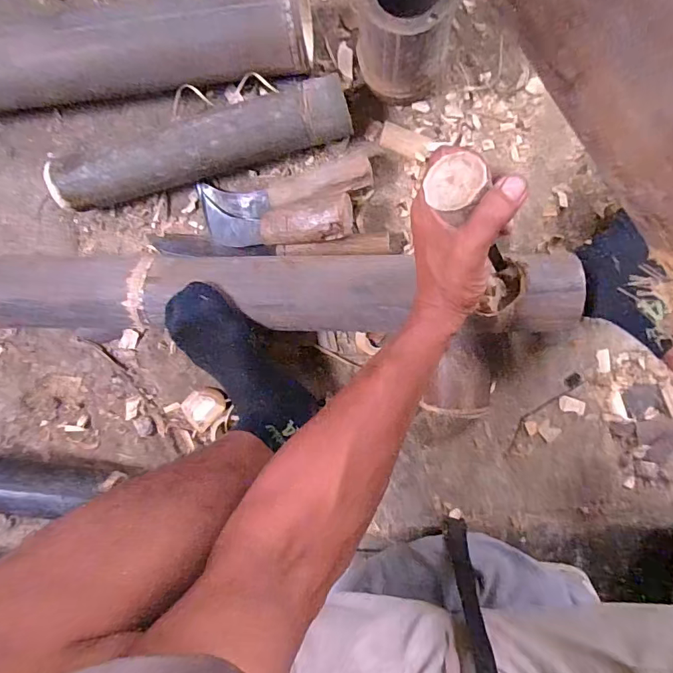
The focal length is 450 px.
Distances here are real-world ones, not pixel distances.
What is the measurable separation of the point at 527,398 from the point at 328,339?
0.258 meters

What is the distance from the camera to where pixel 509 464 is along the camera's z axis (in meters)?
0.575

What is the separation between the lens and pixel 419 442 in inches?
23.36

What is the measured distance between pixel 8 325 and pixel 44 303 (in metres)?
0.080

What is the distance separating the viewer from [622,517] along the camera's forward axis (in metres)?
0.565

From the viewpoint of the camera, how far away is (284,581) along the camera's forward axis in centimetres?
28.0

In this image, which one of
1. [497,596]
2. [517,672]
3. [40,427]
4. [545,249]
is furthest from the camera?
[40,427]

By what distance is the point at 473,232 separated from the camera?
310mm

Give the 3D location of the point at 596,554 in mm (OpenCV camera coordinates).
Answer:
(323, 271, 566)

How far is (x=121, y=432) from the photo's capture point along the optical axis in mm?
668

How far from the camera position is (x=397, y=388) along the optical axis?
0.345 metres

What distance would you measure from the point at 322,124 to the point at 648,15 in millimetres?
412

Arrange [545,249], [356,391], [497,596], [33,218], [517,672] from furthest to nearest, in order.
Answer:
[33,218] → [545,249] → [497,596] → [517,672] → [356,391]

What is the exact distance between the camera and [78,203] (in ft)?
1.805

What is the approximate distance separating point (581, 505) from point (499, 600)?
0.170 meters

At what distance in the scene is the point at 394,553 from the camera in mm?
542

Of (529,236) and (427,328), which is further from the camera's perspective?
(529,236)

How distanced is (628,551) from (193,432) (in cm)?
58.1

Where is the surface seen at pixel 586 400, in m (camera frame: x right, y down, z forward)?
(0.308, 0.079, 0.557)

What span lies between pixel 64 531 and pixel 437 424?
42.2 centimetres

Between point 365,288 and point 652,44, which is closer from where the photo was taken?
point 652,44

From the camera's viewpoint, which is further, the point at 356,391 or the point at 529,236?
the point at 529,236

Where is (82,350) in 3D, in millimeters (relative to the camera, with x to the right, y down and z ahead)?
(-349, 19, 631)
